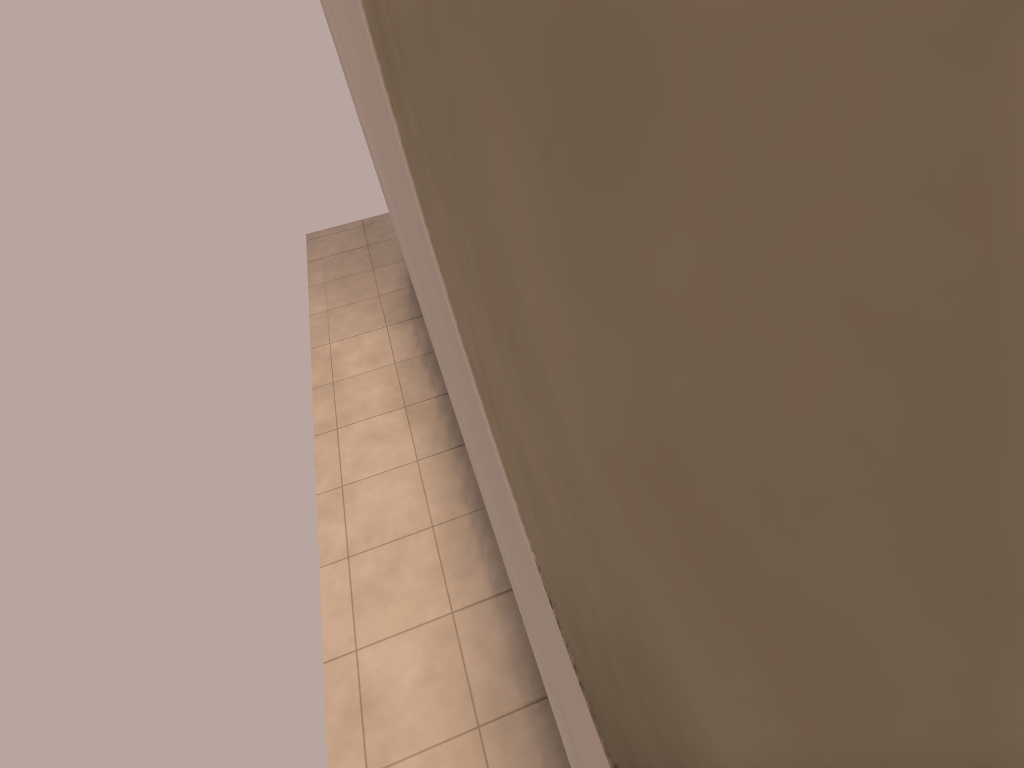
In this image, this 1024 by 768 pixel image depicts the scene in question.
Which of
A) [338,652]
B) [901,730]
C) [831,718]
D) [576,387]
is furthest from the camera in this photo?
[338,652]

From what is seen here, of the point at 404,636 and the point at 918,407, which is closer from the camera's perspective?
the point at 918,407

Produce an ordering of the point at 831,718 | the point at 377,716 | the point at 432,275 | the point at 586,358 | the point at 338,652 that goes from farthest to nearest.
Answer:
1. the point at 338,652
2. the point at 377,716
3. the point at 586,358
4. the point at 831,718
5. the point at 432,275

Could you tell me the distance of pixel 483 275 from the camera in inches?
26.02

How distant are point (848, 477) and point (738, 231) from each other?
0.080 metres

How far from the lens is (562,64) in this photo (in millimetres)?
220

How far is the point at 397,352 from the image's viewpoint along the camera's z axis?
2.259 m

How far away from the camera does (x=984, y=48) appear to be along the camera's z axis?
0.075 meters

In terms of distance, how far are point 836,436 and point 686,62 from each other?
0.400 feet

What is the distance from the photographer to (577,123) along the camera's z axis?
0.225 metres

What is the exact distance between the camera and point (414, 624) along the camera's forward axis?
1401 millimetres

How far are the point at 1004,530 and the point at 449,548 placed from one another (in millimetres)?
1582

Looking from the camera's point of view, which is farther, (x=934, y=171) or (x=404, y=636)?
(x=404, y=636)

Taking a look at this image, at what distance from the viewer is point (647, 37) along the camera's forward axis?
0.155 metres

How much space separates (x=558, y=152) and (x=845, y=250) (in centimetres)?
18.7

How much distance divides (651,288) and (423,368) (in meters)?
2.014

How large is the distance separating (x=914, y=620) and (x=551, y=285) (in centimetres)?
28.0

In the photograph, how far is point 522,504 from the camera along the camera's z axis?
1285 millimetres

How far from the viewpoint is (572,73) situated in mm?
213

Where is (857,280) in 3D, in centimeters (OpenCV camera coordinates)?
(8.3, -2.5, 11.0)

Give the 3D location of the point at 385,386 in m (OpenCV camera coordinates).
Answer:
(-0.587, 0.012, 2.108)

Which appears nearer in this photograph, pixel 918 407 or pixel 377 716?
pixel 918 407

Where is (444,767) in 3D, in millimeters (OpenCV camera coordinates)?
(-173, 981, 1163)
